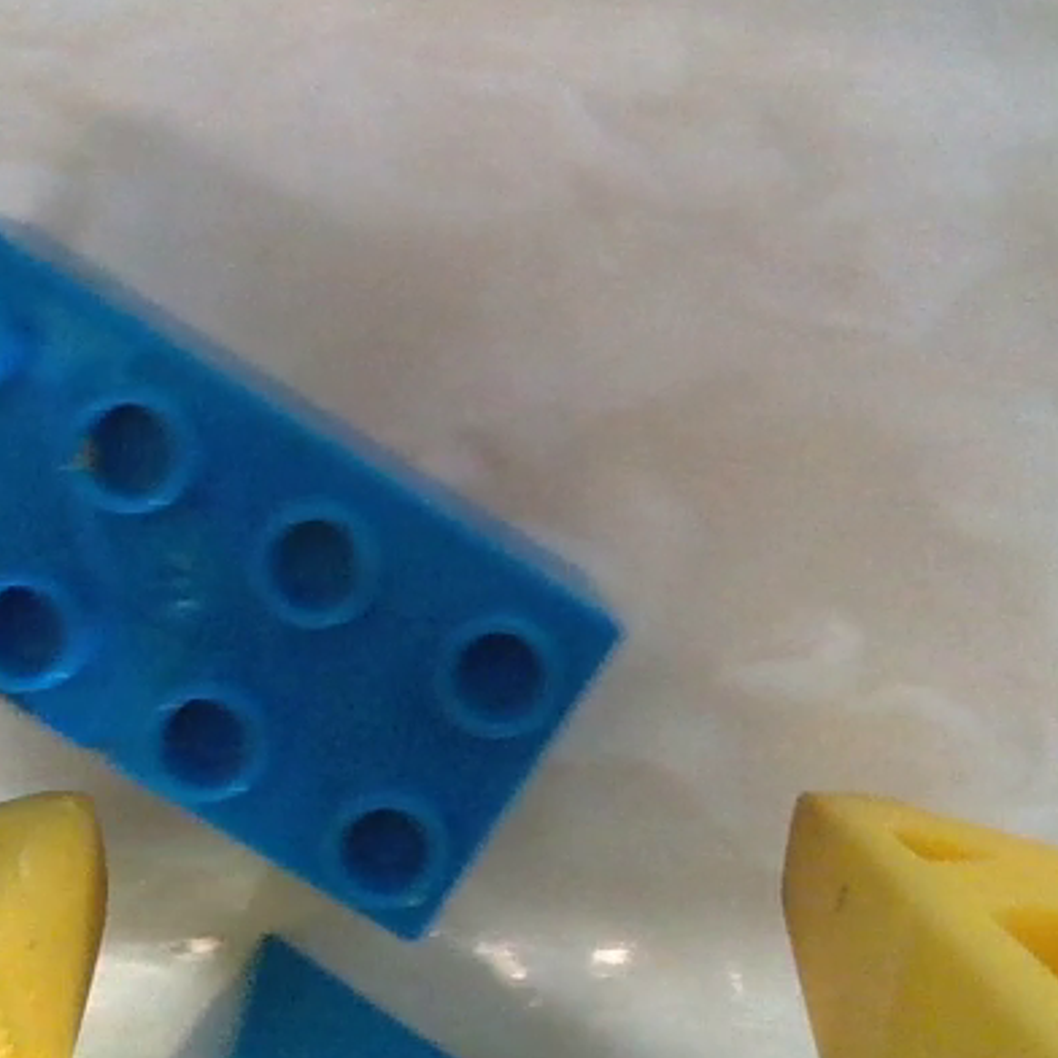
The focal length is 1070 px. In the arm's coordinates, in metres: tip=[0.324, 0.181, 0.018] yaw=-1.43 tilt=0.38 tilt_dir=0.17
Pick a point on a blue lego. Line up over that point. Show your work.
Blue lego: at (36, 476)
Where the gripper would land: (447, 847)
Error right in the picture ≈ -0.031 m
Error up in the picture ≈ 0.034 m
Picture right, in the arm's axes = (cos(yaw), sin(yaw)) = (cos(-1.43), sin(-1.43)) = (0.140, -0.990)
Picture up, in the arm's axes = (-sin(yaw), cos(yaw)) = (0.990, 0.140)
Move = error right × picture right + error up × picture up = -0.031 × (0.140, -0.990) + 0.034 × (0.990, 0.140) = (0.029, 0.035) m
Goal = tip + move = (0.324, 0.181) + (0.029, 0.035) = (0.353, 0.216) m
Length of the move = √(0.029² + 0.035²) = 0.045 m
Already lined up (within 0.02 m)? 0.045 ≥ 0.02, so no
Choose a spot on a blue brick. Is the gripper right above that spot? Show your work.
Blue brick: at (311, 1029)
Where the gripper would land: (447, 847)
Error right in the picture ≈ -0.012 m
Error up in the picture ≈ -0.020 m
Picture right, in the arm's axes = (cos(yaw), sin(yaw)) = (cos(-1.43), sin(-1.43)) = (0.140, -0.990)
Picture up, in the arm's axes = (-sin(yaw), cos(yaw)) = (0.990, 0.140)
Move = error right × picture right + error up × picture up = -0.012 × (0.140, -0.990) + (-0.020) × (0.990, 0.140) = (-0.021, 0.009) m
Goal = tip + move = (0.324, 0.181) + (-0.021, 0.009) = (0.303, 0.190) m
Length of the move = √((-0.021)² + 0.009²) = 0.023 m
Lined up (within 0.02 m)? 0.023 ≥ 0.02, so no
